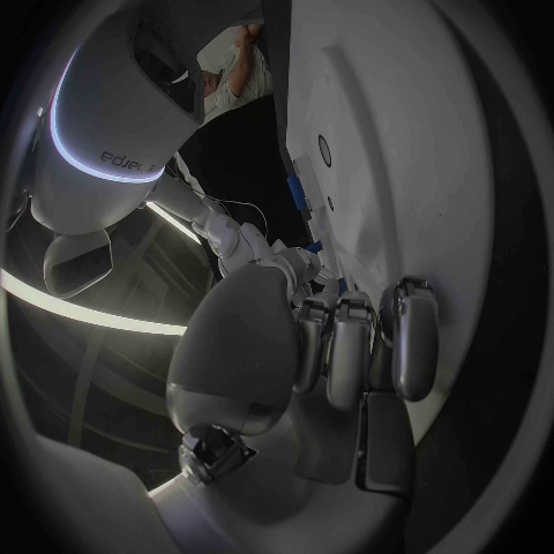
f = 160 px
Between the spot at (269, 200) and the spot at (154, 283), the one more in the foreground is the spot at (269, 200).
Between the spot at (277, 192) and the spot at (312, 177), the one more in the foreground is the spot at (312, 177).
